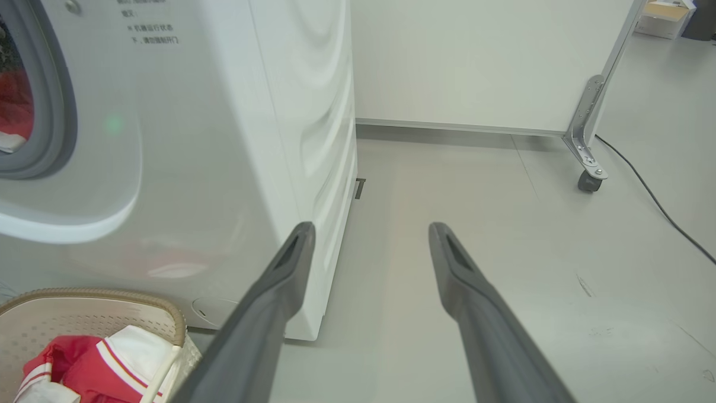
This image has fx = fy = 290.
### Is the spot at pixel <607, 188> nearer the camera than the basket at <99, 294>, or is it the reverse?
It looks like the basket at <99, 294> is nearer.

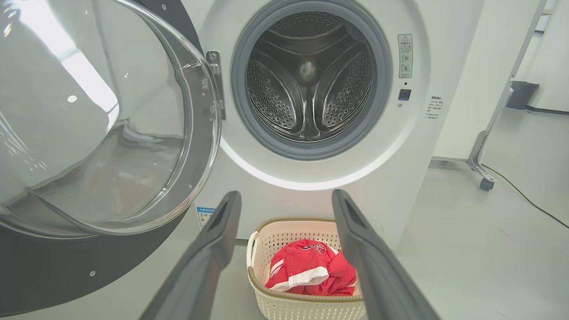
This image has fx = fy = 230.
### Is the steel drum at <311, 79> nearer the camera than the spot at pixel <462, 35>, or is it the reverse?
It looks like the spot at pixel <462, 35> is nearer.

